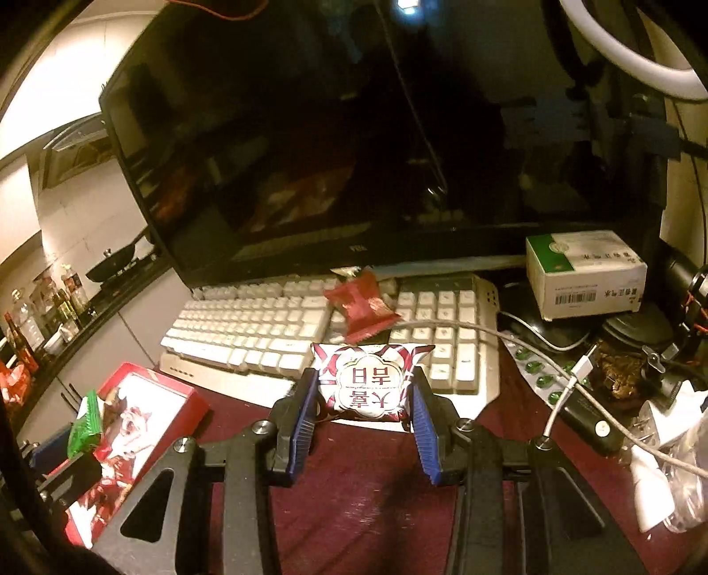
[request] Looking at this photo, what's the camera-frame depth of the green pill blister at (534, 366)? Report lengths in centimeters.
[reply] 18.0 centimetres
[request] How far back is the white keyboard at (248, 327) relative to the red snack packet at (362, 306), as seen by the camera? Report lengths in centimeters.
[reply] 6.5 centimetres
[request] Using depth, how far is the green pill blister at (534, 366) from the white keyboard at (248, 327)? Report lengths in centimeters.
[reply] 29.3 centimetres
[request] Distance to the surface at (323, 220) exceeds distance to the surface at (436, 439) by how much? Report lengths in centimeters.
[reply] 20.6 centimetres
